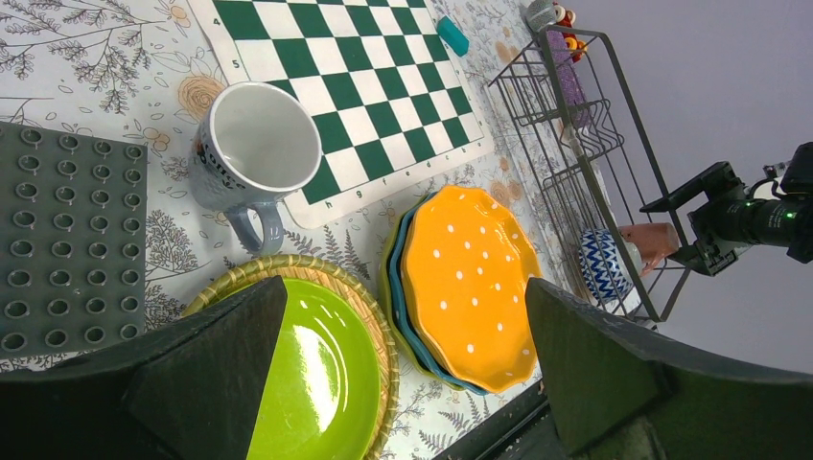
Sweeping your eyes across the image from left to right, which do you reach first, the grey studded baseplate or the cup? The grey studded baseplate.
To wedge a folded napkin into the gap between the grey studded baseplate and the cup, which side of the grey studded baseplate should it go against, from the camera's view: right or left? Right.
